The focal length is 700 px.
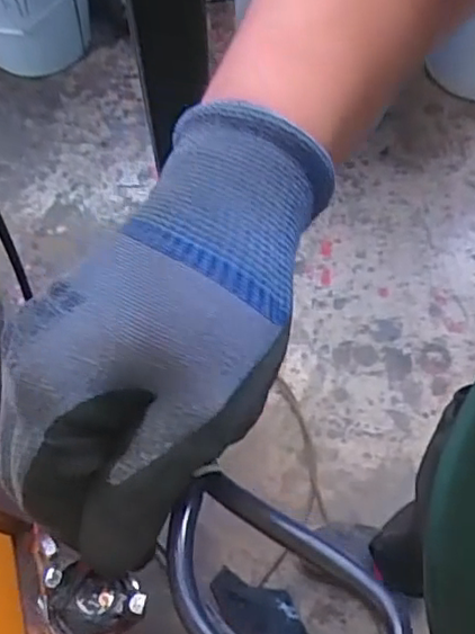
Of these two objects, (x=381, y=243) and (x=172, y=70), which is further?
(x=381, y=243)

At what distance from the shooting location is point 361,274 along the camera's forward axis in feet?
5.056

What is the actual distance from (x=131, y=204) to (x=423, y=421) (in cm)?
82.2

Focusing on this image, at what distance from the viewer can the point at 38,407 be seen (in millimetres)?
200

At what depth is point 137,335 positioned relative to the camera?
0.198 m

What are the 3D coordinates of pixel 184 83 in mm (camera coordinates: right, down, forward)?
(-53, -230, 705)

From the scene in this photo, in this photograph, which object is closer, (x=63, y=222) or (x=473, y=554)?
(x=473, y=554)

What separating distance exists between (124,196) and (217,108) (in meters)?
1.468

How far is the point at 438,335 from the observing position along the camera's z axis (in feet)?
4.966

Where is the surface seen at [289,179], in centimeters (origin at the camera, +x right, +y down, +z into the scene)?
(1.7, -4.4, 22.8)

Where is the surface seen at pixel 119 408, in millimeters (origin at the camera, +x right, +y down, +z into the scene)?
(-35, 27, 204)

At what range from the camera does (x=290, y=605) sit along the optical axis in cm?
128.5

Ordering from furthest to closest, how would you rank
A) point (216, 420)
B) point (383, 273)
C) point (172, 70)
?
point (383, 273), point (172, 70), point (216, 420)

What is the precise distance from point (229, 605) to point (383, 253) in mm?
805

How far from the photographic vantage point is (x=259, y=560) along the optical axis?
1319 millimetres

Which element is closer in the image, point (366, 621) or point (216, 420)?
point (216, 420)

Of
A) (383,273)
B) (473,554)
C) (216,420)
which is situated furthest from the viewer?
(383,273)

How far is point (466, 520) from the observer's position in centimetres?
33.6

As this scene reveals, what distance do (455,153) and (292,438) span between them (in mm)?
798

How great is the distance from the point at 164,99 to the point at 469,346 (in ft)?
3.315

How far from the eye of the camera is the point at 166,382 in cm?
20.0

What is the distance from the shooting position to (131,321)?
199 millimetres

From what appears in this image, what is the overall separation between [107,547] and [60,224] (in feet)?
4.854
